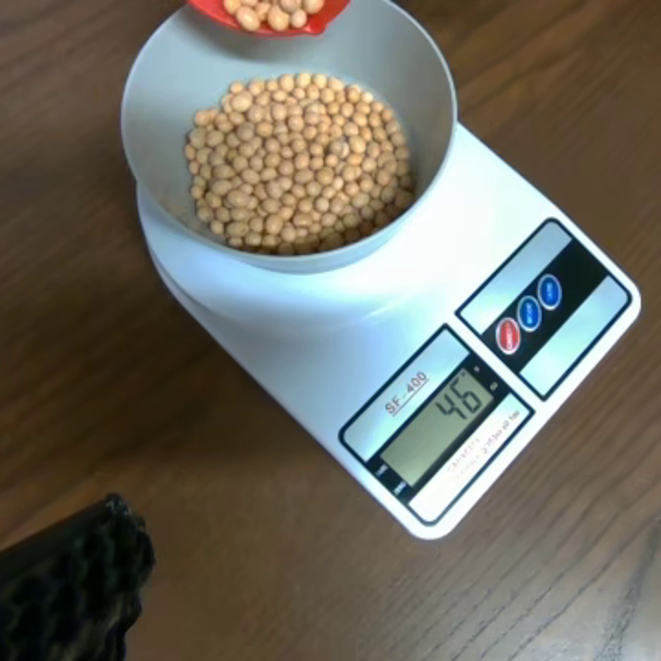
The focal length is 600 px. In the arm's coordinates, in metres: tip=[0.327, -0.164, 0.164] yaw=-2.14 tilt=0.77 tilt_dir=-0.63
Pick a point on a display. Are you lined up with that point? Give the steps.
Display: pixel (456, 406)
Going straight down, the gripper lands at: (395, 527)
Gap right in the picture ≈ 0.024 m
Gap up in the picture ≈ 0.050 m
Picture right, in the arm's axes = (cos(yaw), sin(yaw)) = (cos(-2.14), sin(-2.14)) = (-0.539, -0.842)
Picture up, in the arm's axes = (-sin(yaw), cos(yaw)) = (0.842, -0.539)
Move = gap right × picture right + gap up × picture up = 0.024 × (-0.539, -0.842) + 0.050 × (0.842, -0.539) = (0.029, -0.047) m
Target = tip + move = (0.327, -0.164) + (0.029, -0.047) = (0.356, -0.211) m
Distance to move = √(0.029² + (-0.047)²) = 0.055 m
Lined up (within 0.02 m)? 0.055 ≥ 0.02, so no
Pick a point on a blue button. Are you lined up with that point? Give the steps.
Blue button: pixel (549, 283)
Going straight down, the gripper lands at: (395, 527)
Gap right in the picture ≈ 0.067 m
Gap up in the picture ≈ 0.107 m
Picture right, in the arm's axes = (cos(yaw), sin(yaw)) = (cos(-2.14), sin(-2.14)) = (-0.539, -0.842)
Picture up, in the arm's axes = (-sin(yaw), cos(yaw)) = (0.842, -0.539)
Move = gap right × picture right + gap up × picture up = 0.067 × (-0.539, -0.842) + 0.107 × (0.842, -0.539) = (0.054, -0.114) m
Target = tip + move = (0.327, -0.164) + (0.054, -0.114) = (0.381, -0.278) m
Distance to move = √(0.054² + (-0.114)²) = 0.126 m
Lined up (within 0.02 m)? 0.126 ≥ 0.02, so no
